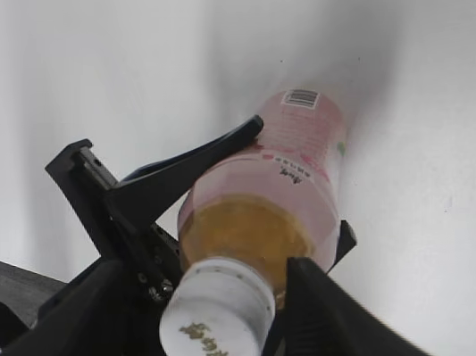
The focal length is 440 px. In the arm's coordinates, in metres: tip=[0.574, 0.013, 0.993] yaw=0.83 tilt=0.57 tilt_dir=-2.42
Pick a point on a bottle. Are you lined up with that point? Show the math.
Bottle: pixel (260, 210)
Spot straight below the gripper: (205, 290)
Gap right in the picture: about -0.002 m
Gap up in the picture: about 0.009 m
Picture right, in the arm's axes = (cos(yaw), sin(yaw)) = (cos(0.83), sin(0.83)) = (0.675, 0.738)
Picture up, in the arm's axes = (-sin(yaw), cos(yaw)) = (-0.738, 0.675)
Move = gap right * picture right + gap up * picture up = -0.002 * (0.675, 0.738) + 0.009 * (-0.738, 0.675) = (-0.008, 0.005) m
Goal = tip + move = (0.574, 0.013) + (-0.008, 0.005) = (0.566, 0.018) m
Length of the move = sqrt((-0.008)^2 + 0.005^2) = 0.009 m
Lined up (within 0.02 m)? 0.009 < 0.02, so yes
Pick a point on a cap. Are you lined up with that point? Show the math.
Cap: pixel (219, 314)
Spot straight below the gripper: (205, 290)
Gap right in the picture: about 0.007 m
Gap up in the picture: about -0.003 m
Picture right, in the arm's axes = (cos(yaw), sin(yaw)) = (cos(0.83), sin(0.83)) = (0.675, 0.738)
Picture up, in the arm's axes = (-sin(yaw), cos(yaw)) = (-0.738, 0.675)
Move = gap right * picture right + gap up * picture up = 0.007 * (0.675, 0.738) + (-0.003) * (-0.738, 0.675) = (0.007, 0.003) m
Goal = tip + move = (0.574, 0.013) + (0.007, 0.003) = (0.581, 0.016) m
Length of the move = sqrt(0.007^2 + 0.003^2) = 0.008 m
Lined up (within 0.02 m)? 0.008 < 0.02, so yes
